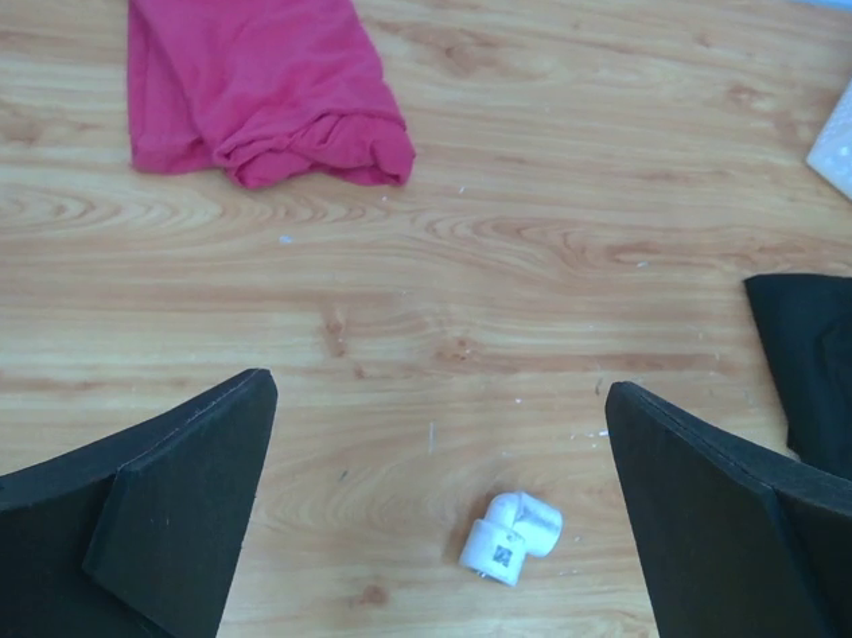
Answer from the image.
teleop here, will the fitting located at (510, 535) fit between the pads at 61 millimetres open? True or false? true
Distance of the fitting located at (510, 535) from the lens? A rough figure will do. about 353 millimetres
